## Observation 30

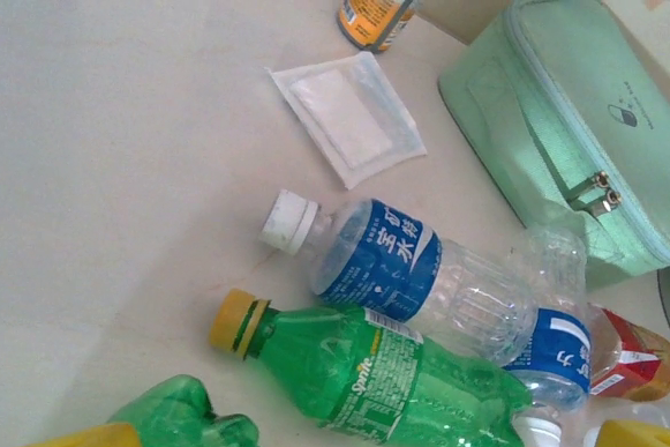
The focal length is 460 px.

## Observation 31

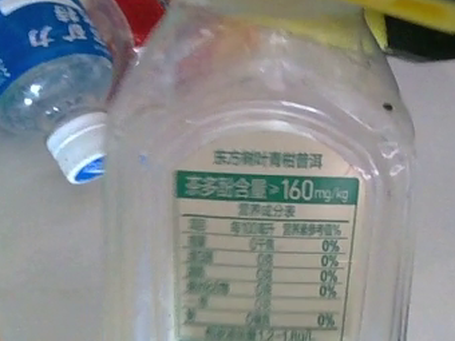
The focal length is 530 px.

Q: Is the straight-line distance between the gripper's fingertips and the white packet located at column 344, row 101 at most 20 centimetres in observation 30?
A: No
